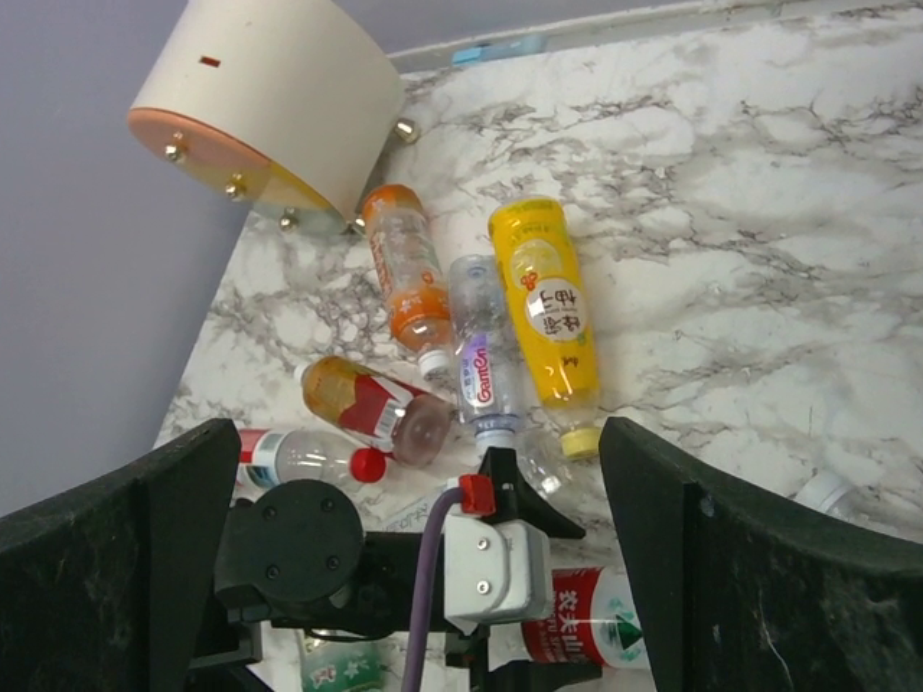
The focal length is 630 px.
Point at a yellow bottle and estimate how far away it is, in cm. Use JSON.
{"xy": [535, 253], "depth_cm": 50.3}
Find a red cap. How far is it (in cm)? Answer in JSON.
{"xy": [369, 464], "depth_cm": 56.5}
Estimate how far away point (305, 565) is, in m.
0.286
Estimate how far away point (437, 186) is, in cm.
69.4
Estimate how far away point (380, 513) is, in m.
0.593
